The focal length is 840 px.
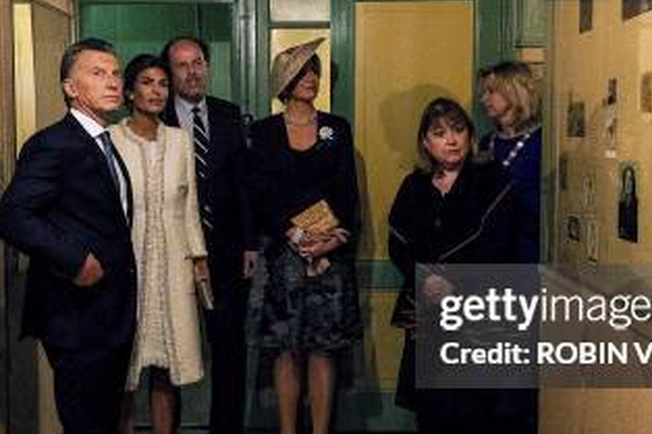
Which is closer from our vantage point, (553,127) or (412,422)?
(553,127)

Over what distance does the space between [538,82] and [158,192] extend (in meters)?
1.52

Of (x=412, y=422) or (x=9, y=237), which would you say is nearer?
(x=9, y=237)

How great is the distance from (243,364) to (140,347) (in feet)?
2.72

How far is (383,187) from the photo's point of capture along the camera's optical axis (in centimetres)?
389

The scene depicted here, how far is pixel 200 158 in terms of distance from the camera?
3.26 meters

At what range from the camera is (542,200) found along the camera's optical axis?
2932mm

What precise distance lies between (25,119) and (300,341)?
1.38m

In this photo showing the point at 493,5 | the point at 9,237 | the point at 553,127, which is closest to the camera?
the point at 9,237

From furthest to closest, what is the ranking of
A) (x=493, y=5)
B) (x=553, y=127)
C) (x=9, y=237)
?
(x=493, y=5)
(x=553, y=127)
(x=9, y=237)

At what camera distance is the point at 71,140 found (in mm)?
2272

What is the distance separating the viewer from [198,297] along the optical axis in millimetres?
3224

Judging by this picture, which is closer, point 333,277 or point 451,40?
point 333,277

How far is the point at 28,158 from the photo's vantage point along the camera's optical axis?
2226 mm

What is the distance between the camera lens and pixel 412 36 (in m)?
3.77

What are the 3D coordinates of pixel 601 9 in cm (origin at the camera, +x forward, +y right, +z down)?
(232, 76, -58)

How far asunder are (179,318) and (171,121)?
31.3 inches

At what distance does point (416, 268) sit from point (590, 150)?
0.81m

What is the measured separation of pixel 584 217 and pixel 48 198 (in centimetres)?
152

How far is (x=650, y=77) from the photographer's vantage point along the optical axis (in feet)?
6.54

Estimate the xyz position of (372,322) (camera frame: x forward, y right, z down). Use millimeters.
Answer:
(3950, 217, 493)

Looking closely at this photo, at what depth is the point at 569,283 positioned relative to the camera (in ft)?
8.61

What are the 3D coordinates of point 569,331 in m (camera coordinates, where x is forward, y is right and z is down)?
(2.66, 0.76, 0.35)
